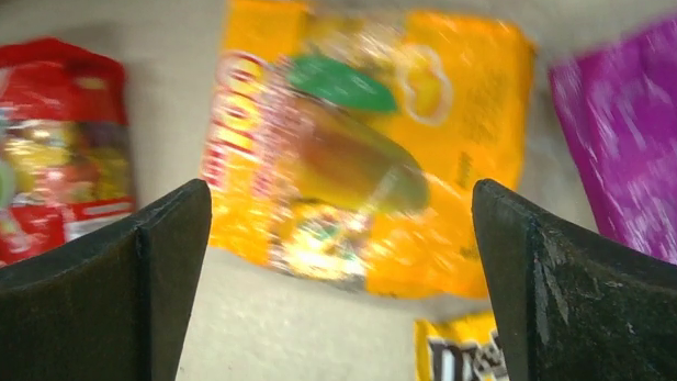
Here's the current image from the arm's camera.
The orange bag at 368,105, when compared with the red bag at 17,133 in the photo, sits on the right.
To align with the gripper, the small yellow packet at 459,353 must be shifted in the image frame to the left.
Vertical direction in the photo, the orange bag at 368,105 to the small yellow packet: down.
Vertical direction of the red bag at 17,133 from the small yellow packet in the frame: up
